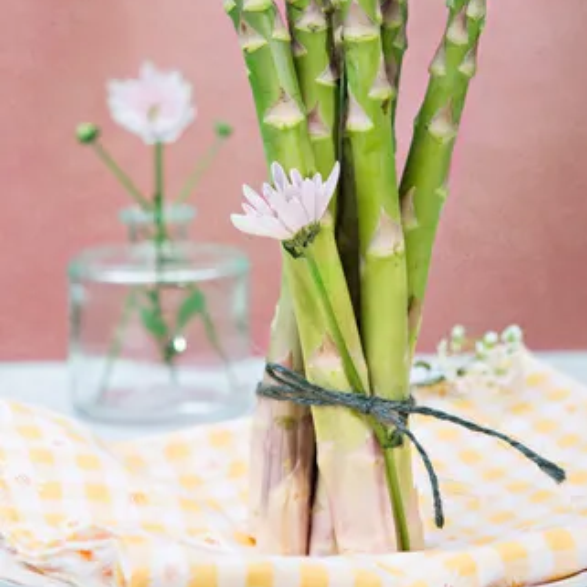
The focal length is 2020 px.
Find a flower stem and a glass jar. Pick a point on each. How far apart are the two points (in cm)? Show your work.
Flower stem: pixel (361, 388), depth ≈ 52.5 cm
Glass jar: pixel (160, 326), depth ≈ 73.9 cm
Offset across the image ≈ 7.4 cm
Depth offset = 73.9 − 52.5 = 21.4 cm
Straight-line distance = √(offset across the image² + depth offset²) = √(7.4² + 21.4²) = 22.6 cm
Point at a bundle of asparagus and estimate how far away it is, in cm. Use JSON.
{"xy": [368, 205], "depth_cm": 52.9}
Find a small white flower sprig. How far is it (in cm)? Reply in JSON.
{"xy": [476, 359], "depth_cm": 72.2}
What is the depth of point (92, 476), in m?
0.557
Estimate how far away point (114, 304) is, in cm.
74.1
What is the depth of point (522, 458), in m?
0.626
